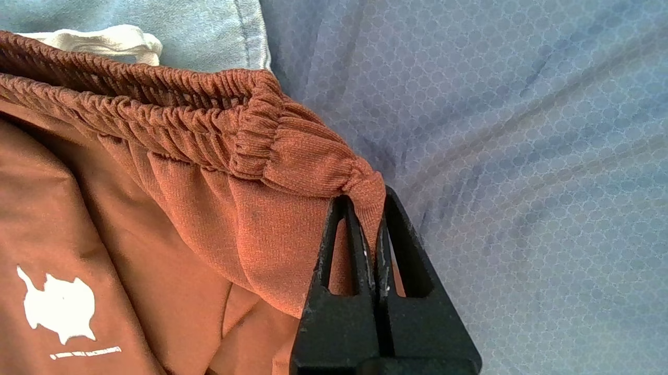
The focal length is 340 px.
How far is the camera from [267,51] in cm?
23.7

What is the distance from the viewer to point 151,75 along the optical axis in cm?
19.1

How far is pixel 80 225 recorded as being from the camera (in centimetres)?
25.2

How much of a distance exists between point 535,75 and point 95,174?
310mm

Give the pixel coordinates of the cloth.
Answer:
(365, 196)

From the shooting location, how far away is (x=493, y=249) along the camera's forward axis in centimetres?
23.2

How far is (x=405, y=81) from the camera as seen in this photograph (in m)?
0.220

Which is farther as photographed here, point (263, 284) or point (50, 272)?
point (50, 272)

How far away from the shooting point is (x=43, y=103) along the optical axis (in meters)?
0.203

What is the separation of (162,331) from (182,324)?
2.3 centimetres

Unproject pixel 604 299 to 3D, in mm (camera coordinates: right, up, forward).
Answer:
(181, -76, 224)

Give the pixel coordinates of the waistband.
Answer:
(308,161)

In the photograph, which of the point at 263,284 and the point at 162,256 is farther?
the point at 162,256

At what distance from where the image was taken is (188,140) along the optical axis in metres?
0.184

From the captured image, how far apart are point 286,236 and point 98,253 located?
186mm

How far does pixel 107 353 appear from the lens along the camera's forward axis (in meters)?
0.282

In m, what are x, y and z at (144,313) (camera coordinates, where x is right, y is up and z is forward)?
(-0.161, -0.106, 0.279)

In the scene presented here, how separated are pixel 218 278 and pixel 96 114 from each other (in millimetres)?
135
